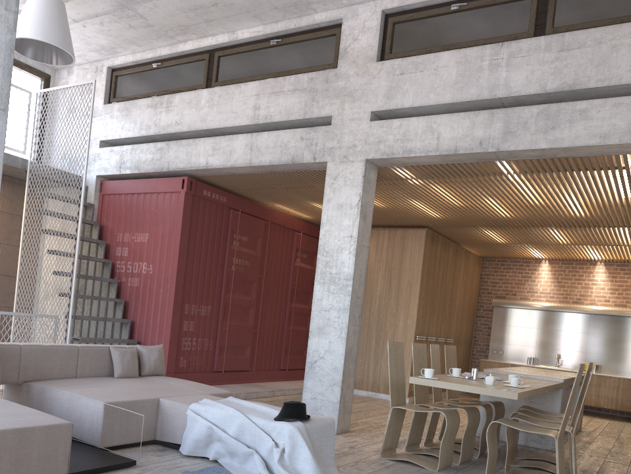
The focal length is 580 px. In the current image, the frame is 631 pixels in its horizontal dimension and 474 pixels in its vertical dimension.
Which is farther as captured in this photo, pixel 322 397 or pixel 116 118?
pixel 116 118

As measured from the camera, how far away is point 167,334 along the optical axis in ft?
27.3

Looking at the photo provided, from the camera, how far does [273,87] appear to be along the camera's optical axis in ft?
26.0

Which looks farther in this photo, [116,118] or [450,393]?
[116,118]

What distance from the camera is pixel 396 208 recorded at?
376 inches

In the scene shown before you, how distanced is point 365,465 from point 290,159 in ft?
13.1

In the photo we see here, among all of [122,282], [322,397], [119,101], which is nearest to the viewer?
[322,397]

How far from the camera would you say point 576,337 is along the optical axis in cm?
1216

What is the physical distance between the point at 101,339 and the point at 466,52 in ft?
19.3

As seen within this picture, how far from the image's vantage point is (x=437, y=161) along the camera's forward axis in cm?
678

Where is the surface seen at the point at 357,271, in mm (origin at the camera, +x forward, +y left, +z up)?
(6876, -496, -407)

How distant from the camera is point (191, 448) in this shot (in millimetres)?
4793

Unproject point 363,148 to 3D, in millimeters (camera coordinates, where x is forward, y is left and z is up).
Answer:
(7029, -569, 1018)

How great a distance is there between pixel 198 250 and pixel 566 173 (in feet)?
17.0

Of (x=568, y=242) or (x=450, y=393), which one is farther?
(x=568, y=242)

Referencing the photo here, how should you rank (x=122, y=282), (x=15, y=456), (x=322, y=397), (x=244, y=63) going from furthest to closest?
(x=122, y=282) → (x=244, y=63) → (x=322, y=397) → (x=15, y=456)

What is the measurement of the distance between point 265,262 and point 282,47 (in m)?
3.68

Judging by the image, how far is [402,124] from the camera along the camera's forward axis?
682cm

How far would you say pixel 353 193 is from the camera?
699 cm

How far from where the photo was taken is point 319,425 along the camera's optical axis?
4.69 metres

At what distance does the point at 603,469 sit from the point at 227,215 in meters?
6.39

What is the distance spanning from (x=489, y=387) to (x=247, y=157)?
177 inches

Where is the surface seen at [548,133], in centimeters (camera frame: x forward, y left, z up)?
(594, -231, 101)
